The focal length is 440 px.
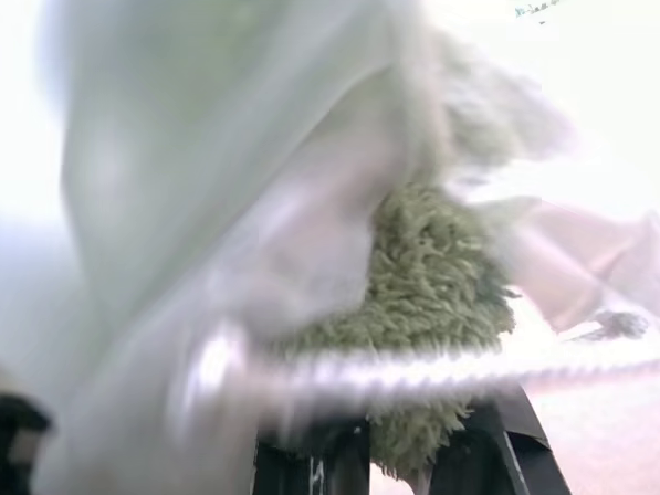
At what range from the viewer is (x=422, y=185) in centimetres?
7.8

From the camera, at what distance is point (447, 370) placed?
2.38 inches

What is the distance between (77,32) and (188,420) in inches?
4.04

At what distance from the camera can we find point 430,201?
70mm

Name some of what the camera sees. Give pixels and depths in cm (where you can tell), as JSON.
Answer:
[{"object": "white cord", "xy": [440, 372]}, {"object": "towel", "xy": [436, 286], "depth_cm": 6.7}]

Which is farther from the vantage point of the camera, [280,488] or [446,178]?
[446,178]

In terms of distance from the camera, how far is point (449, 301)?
6.6cm

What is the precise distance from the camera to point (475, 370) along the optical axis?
6.0cm

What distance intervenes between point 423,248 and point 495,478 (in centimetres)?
3.3

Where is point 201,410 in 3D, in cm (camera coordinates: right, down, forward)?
(-1.9, 2.5, 6.5)

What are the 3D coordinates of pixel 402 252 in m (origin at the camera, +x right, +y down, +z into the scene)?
(0.011, 0.001, 0.068)

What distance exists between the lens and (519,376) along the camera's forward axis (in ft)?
0.201

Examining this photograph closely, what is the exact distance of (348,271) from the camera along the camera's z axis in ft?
0.231

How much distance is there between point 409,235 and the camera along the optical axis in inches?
2.65
